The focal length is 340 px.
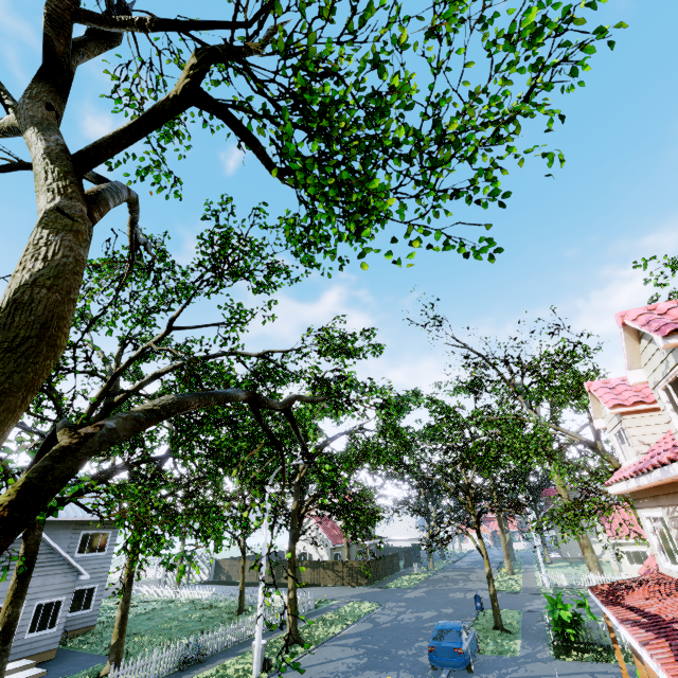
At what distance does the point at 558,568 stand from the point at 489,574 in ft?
98.3

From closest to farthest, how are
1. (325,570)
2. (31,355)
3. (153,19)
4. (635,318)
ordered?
(31,355) → (153,19) → (635,318) → (325,570)

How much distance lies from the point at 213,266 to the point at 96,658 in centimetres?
2081

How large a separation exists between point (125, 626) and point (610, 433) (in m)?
21.8

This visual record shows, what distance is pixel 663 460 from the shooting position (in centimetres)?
680

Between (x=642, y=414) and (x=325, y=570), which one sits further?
(x=325, y=570)

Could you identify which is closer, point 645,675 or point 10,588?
point 645,675

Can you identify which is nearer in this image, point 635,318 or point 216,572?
point 635,318

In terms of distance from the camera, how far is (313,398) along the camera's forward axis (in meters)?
6.48

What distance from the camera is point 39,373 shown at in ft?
7.27

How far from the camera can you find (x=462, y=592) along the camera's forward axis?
30.3 meters

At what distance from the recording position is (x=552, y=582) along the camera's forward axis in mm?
33031

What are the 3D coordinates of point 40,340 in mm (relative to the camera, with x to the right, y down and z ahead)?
(-1967, 10, 2236)

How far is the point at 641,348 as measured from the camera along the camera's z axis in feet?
25.3

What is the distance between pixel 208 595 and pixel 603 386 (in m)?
37.3

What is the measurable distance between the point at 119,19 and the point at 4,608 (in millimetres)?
13722

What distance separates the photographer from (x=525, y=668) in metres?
14.2

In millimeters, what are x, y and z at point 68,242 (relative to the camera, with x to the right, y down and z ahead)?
(-2101, -752, 2631)

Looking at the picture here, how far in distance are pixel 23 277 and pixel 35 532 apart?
11.8 meters

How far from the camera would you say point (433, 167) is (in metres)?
4.34

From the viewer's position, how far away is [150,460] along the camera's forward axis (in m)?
13.1

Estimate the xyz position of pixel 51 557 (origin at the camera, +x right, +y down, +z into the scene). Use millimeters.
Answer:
(-14940, 11364, 17609)

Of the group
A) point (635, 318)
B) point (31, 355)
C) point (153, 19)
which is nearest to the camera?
point (31, 355)
